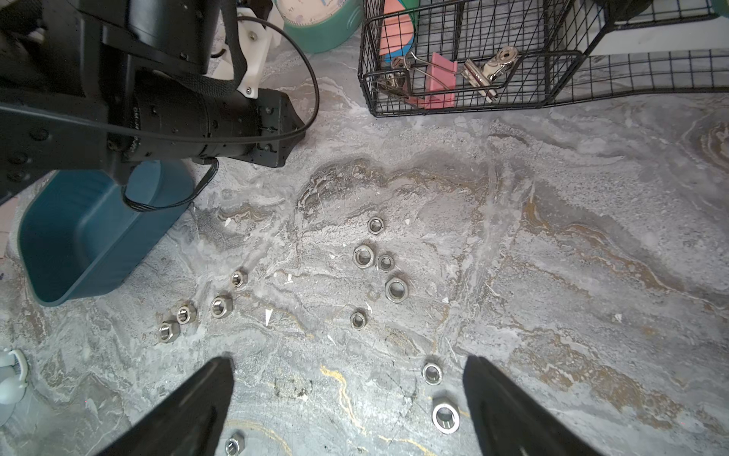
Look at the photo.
Prompt: Looking at the image, how far left or right of the fingertips is the mint-green clock? Answer in a sentence.
Response: My estimate is 40 mm left.

Prompt: by how far is the mint-green clock above or below the gripper axis in the wrist cam image
Answer in a sentence.
Response: Move 157 mm up.

Prompt: How far in front of the end effector tip, along its axis, is the mint-green clock? Tell me briefly.
Response: About 330 mm, forward only.

